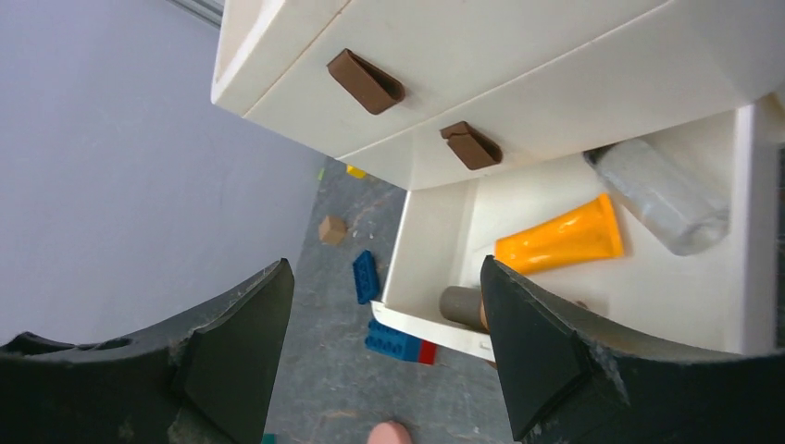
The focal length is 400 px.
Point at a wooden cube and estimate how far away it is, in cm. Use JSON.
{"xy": [330, 227], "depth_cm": 59.1}
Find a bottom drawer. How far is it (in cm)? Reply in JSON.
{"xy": [696, 300], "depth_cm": 21.7}
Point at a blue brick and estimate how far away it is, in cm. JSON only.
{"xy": [367, 277], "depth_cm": 49.6}
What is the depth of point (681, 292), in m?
0.224
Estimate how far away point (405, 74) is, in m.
0.191
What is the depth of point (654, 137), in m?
0.261
